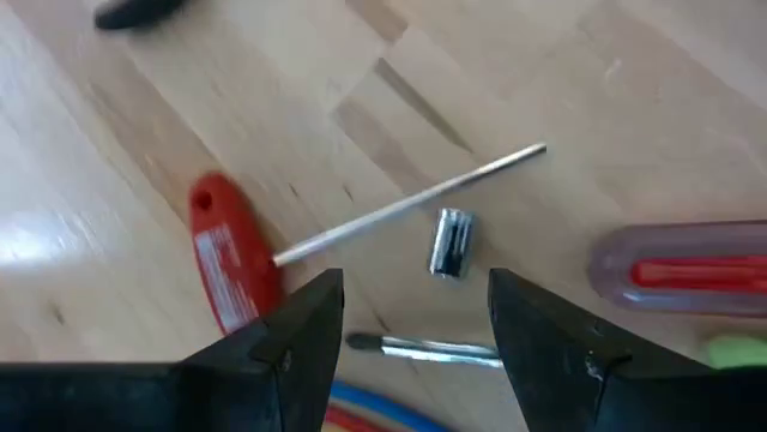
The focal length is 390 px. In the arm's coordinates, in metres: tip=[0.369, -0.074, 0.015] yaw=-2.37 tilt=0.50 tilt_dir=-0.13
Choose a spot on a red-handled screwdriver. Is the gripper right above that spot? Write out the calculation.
Red-handled screwdriver: pixel (683, 270)
Where the gripper would land: (437, 278)
Offset right in the image ≈ 0.066 m
Offset up in the image ≈ 0.006 m
Image right, in the arm's axes = (cos(yaw), sin(yaw)) = (cos(-2.37), sin(-2.37)) = (-0.717, -0.697)
Image up, in the arm's axes = (-sin(yaw), cos(yaw)) = (0.697, -0.717)
Move = offset right × image right + offset up × image up = 0.066 × (-0.717, -0.697) + 0.006 × (0.697, -0.717) = (-0.043, -0.050) m
New position = tip + move = (0.369, -0.074) + (-0.043, -0.050) = (0.326, -0.124) m
Distance to move = √((-0.043)² + (-0.050)²) = 0.066 m
Lined up (within 0.02 m)? 0.066 ≥ 0.02, so no
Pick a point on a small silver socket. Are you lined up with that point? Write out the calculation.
Small silver socket: pixel (452, 244)
Where the gripper would land: (437, 278)
Offset right in the image ≈ 0.006 m
Offset up in the image ≈ 0.012 m
Image right, in the arm's axes = (cos(yaw), sin(yaw)) = (cos(-2.37), sin(-2.37)) = (-0.717, -0.697)
Image up, in the arm's axes = (-sin(yaw), cos(yaw)) = (0.697, -0.717)
Move = offset right × image right + offset up × image up = 0.006 × (-0.717, -0.697) + 0.012 × (0.697, -0.717) = (0.004, -0.013) m
New position = tip + move = (0.369, -0.074) + (0.004, -0.013) = (0.373, -0.087) m
Distance to move = √(0.004² + (-0.013)²) = 0.014 m
Lined up (within 0.02 m)? 0.014 < 0.02, so yes
